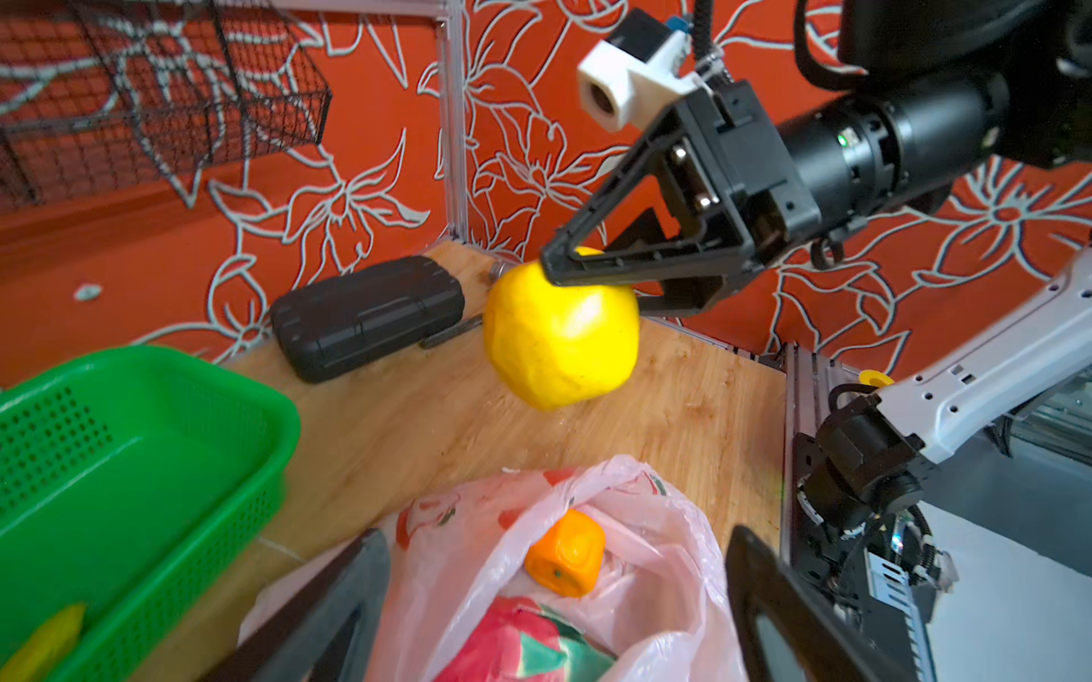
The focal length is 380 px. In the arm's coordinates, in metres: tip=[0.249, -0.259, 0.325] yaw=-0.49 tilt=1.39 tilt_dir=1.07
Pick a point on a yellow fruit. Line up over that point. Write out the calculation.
Yellow fruit: pixel (561, 345)
Spot straight below the gripper: below the picture
Gap right in the picture ≈ 0.005 m
Gap up in the picture ≈ 0.084 m
Picture right, in the arm's axes = (cos(yaw), sin(yaw)) = (cos(-0.49), sin(-0.49)) = (0.882, -0.471)
Picture up, in the arm's axes = (-sin(yaw), cos(yaw)) = (0.471, 0.882)
Move = gap right × picture right + gap up × picture up = 0.005 × (0.882, -0.471) + 0.084 × (0.471, 0.882) = (0.044, 0.072) m
New position = tip + move = (0.249, -0.259) + (0.044, 0.072) = (0.293, -0.187) m
Length of the move = √(0.044² + 0.072²) = 0.084 m
Already lined up (within 0.02 m)? 0.084 ≥ 0.02, so no
